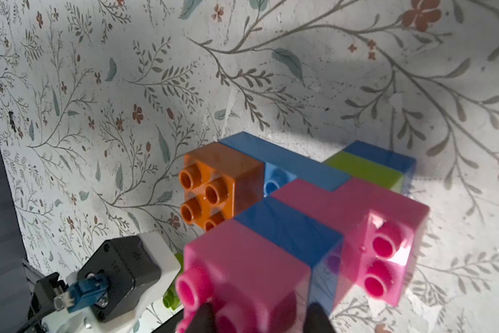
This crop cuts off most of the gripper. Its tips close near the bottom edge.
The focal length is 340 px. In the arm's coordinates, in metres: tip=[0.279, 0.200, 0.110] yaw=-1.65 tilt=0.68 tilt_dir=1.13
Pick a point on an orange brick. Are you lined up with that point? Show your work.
Orange brick: pixel (221, 179)
Spot straight below the gripper: (267, 321)
Error right in the picture ≈ -0.048 m
Error up in the picture ≈ 0.018 m
Picture right, in the arm's axes = (cos(yaw), sin(yaw)) = (cos(-1.65), sin(-1.65)) = (-0.079, -0.997)
Picture up, in the arm's axes = (-sin(yaw), cos(yaw)) = (0.997, -0.079)
Move = error right * picture right + error up * picture up = -0.048 * (-0.079, -0.997) + 0.018 * (0.997, -0.079) = (0.022, 0.046) m
Target = tip + move = (0.279, 0.200) + (0.022, 0.046) = (0.301, 0.246) m
Length of the move = sqrt(0.022^2 + 0.046^2) = 0.051 m
Lined up (within 0.02 m)? 0.051 >= 0.02, so no
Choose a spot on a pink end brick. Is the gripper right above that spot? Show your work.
Pink end brick: pixel (240, 266)
Spot straight below the gripper: (267, 321)
Error right in the picture ≈ -0.007 m
Error up in the picture ≈ 0.015 m
Picture right, in the arm's axes = (cos(yaw), sin(yaw)) = (cos(-1.65), sin(-1.65)) = (-0.079, -0.997)
Picture up, in the arm's axes = (-sin(yaw), cos(yaw)) = (0.997, -0.079)
Move = error right * picture right + error up * picture up = -0.007 * (-0.079, -0.997) + 0.015 * (0.997, -0.079) = (0.016, 0.006) m
Target = tip + move = (0.279, 0.200) + (0.016, 0.006) = (0.295, 0.206) m
Length of the move = sqrt(0.016^2 + 0.006^2) = 0.017 m
Lined up (within 0.02 m)? 0.017 < 0.02, so yes
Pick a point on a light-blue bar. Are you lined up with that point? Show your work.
Light-blue bar: pixel (285, 157)
Spot straight below the gripper: (267, 321)
Error right in the picture ≈ -0.034 m, after correcting for the viewing angle (in raw pixels, the point is right of the landing spot)
Error up in the picture ≈ 0.022 m
Picture right, in the arm's axes = (cos(yaw), sin(yaw)) = (cos(-1.65), sin(-1.65)) = (-0.079, -0.997)
Picture up, in the arm's axes = (-sin(yaw), cos(yaw)) = (0.997, -0.079)
Move = error right * picture right + error up * picture up = -0.034 * (-0.079, -0.997) + 0.022 * (0.997, -0.079) = (0.025, 0.032) m
Target = tip + move = (0.279, 0.200) + (0.025, 0.032) = (0.304, 0.232) m
Length of the move = sqrt(0.025^2 + 0.032^2) = 0.041 m
Lined up (within 0.02 m)? 0.041 >= 0.02, so no
